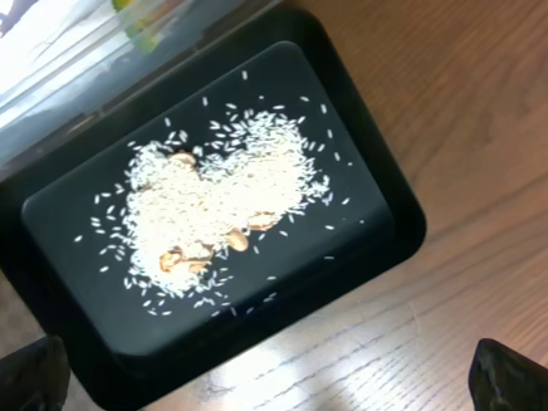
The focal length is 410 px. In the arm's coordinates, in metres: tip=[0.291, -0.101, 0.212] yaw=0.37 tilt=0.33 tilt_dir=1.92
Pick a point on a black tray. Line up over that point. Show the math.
Black tray: at (137, 352)
Spot straight below the gripper: (263, 241)
Error right in the image: about -0.101 m
Error up in the image: about -0.093 m
Image right, in the arm's axes = (cos(yaw), sin(yaw)) = (cos(0.37), sin(0.37)) = (0.932, 0.362)
Image up, in the arm's axes = (-sin(yaw), cos(yaw)) = (-0.362, 0.932)
Move = error right * image right + error up * image up = -0.101 * (0.932, 0.362) + (-0.093) * (-0.362, 0.932) = (-0.060, -0.123) m
Target = tip + move = (0.291, -0.101) + (-0.060, -0.123) = (0.231, -0.224) m
Distance to move = sqrt((-0.060)^2 + (-0.123)^2) = 0.137 m
Already lined up (within 0.02 m)? 0.137 >= 0.02, so no
